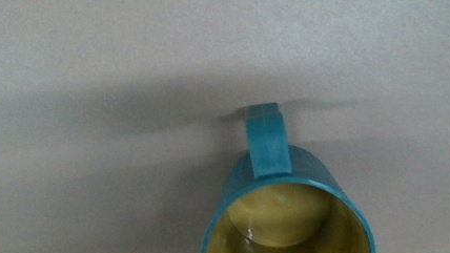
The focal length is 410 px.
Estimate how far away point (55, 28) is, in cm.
24.5
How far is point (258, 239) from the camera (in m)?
0.28
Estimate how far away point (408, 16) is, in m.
0.24
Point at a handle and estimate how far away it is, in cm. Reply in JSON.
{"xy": [265, 126], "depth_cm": 20.7}
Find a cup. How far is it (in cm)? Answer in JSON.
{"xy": [288, 252], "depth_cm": 27.8}
